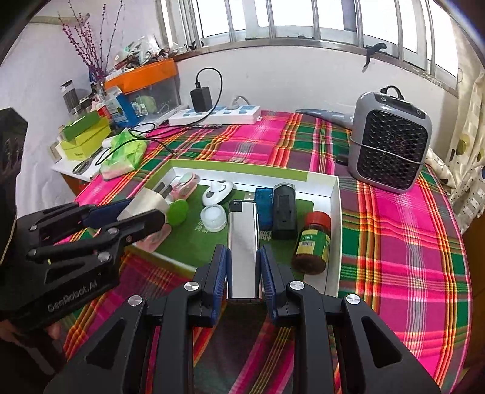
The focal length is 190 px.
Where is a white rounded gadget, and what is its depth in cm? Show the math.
Position in the image: (219, 189)
Endpoints: (206, 206), (226, 180)
Size in the image = √((226 − 206)² + (206 − 180)²) = 33 px
Physical size ≈ 3.9 cm
Depth = focal length × physical size / size in the image = 190 × 3.9 / 33 = 22.5 cm
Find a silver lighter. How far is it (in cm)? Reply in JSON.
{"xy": [243, 240], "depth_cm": 12.5}
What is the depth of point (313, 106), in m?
0.514
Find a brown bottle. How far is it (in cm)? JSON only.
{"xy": [310, 256], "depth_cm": 14.0}
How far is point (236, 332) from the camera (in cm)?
13.1
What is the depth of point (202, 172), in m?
0.261
